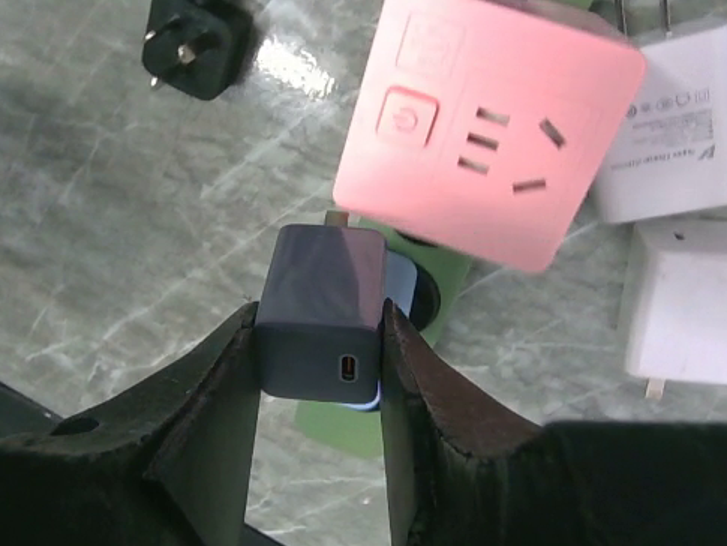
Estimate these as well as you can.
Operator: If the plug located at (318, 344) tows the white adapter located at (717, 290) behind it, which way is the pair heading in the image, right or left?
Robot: left
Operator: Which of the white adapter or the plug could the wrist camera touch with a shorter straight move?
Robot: the plug
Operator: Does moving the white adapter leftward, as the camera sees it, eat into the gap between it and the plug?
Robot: yes
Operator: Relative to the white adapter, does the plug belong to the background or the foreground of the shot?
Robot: the foreground
